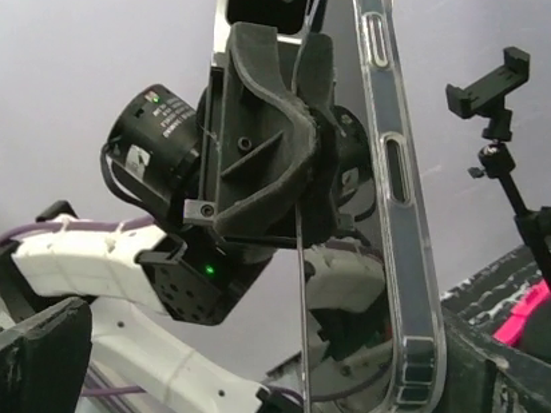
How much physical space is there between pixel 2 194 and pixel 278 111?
2.225 ft

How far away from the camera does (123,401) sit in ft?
2.77

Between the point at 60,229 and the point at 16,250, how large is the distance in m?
0.04

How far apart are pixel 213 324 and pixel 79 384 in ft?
0.89

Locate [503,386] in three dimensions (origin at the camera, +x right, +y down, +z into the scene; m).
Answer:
(0.035, 0.028, 0.088)

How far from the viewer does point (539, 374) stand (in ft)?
0.30

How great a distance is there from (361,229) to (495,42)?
2.411ft

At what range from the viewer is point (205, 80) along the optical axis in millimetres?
762

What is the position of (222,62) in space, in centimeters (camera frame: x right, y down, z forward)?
(-2.5, -6.9, 28.5)

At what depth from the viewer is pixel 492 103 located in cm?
50.2

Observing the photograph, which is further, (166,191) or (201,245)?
(201,245)

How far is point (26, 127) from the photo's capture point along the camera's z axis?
30.22 inches

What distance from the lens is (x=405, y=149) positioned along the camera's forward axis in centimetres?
13.2

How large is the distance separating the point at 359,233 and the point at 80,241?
386 mm

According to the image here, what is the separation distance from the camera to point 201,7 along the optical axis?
29.09 inches

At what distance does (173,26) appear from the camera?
0.74m

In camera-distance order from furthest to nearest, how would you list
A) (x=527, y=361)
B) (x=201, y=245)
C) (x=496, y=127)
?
(x=496, y=127) > (x=201, y=245) > (x=527, y=361)

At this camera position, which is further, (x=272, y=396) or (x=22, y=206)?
(x=22, y=206)

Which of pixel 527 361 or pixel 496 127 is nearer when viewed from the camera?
pixel 527 361

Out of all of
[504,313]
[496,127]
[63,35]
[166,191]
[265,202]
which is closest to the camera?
[265,202]

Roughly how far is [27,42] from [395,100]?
2.344 feet

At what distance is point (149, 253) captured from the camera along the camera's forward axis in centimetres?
41.2

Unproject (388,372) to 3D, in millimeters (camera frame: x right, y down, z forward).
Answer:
(22, 32, 112)
